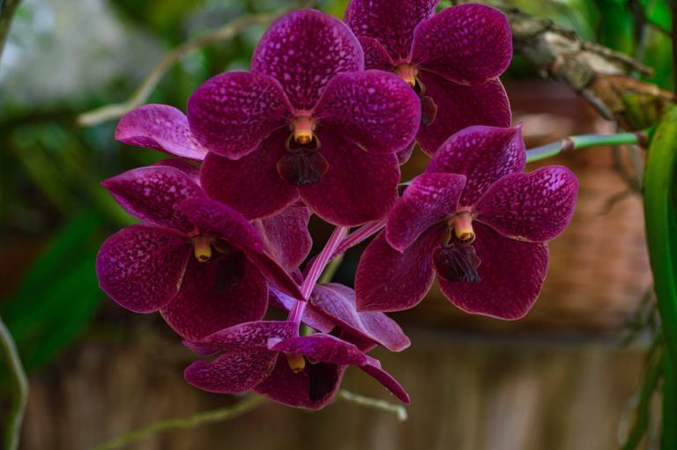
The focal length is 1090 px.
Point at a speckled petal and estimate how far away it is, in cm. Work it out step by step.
Location: (307, 55)
Edge pixels: (251, 66), (359, 42)
Size in the image = √((359 − 251)² + (66 − 42)²) = 111 px
Actual size ≈ 2.8 cm
Distance = focal length × actual size ÷ size in the image = 1090 × 2.8 ÷ 111 = 27.5 cm
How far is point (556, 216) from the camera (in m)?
0.290
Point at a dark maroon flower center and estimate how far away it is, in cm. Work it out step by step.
Location: (457, 251)
Edge pixels: (456, 281), (460, 212)
Size in the image = √((460 − 456)² + (281 − 212)²) = 69 px
Actual size ≈ 1.8 cm
Distance = focal length × actual size ÷ size in the image = 1090 × 1.8 ÷ 69 = 28.4 cm
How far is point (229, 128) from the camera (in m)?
0.272
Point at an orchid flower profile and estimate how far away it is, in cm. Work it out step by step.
Location: (280, 364)
Edge pixels: (187, 344), (398, 383)
Size in the image = √((398 − 187)² + (383 − 344)²) = 215 px
Actual size ≈ 5.6 cm
Distance = focal length × actual size ÷ size in the image = 1090 × 5.6 ÷ 215 = 28.4 cm
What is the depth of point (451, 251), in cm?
28.8
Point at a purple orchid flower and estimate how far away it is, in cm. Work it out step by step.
Location: (304, 126)
Edge pixels: (189, 126), (417, 126)
Size in the image = 417 − 189 = 228 px
Actual size ≈ 5.8 cm
Distance = focal length × actual size ÷ size in the image = 1090 × 5.8 ÷ 228 = 27.7 cm
